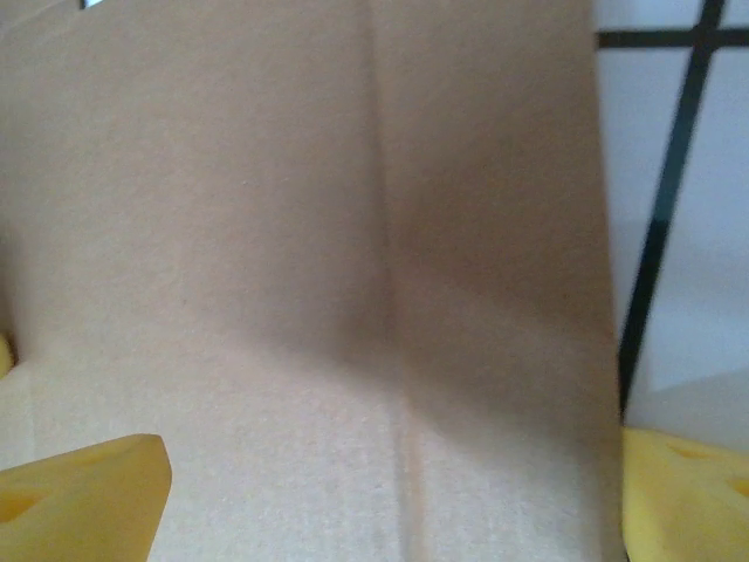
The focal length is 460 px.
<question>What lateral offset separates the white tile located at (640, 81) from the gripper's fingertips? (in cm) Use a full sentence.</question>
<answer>The left-right offset of the white tile located at (640, 81) with respect to the end effector is 4.9 cm right.</answer>
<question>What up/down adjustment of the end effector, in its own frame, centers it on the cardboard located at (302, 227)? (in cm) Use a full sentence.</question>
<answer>The gripper's vertical error to the cardboard located at (302, 227), expressed in its own frame, is 3.1 cm up.</answer>
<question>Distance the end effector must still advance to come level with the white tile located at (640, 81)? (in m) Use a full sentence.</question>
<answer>In the pointing direction, the distance still to close between the jaws and the white tile located at (640, 81) is 0.029 m.</answer>
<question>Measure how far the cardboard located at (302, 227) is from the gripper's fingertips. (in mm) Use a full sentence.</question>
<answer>The cardboard located at (302, 227) sits 62 mm from the gripper's fingertips.</answer>
